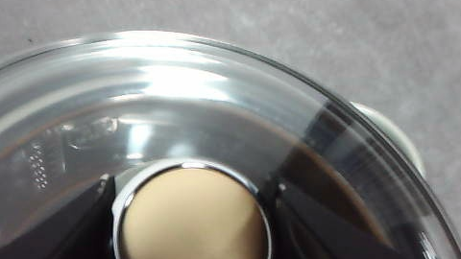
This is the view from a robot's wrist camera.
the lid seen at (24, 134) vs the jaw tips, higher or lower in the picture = higher
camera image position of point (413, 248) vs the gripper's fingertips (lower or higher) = lower
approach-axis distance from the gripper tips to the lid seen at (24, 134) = 5.4 centimeters
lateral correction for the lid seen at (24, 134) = 7.0 centimeters to the left
